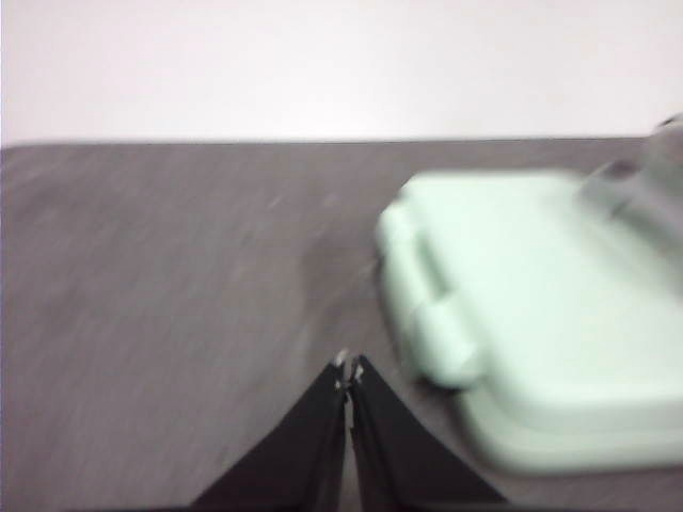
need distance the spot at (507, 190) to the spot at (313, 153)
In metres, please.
0.335 metres or so.

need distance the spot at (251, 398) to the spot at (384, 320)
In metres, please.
0.124 metres or so.

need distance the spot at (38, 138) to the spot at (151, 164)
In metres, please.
0.177 metres or so.

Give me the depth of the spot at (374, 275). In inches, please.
Close to 17.4 inches.

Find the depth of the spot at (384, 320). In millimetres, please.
That's 393 millimetres.

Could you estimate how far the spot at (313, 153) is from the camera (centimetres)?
About 67.0 centimetres.

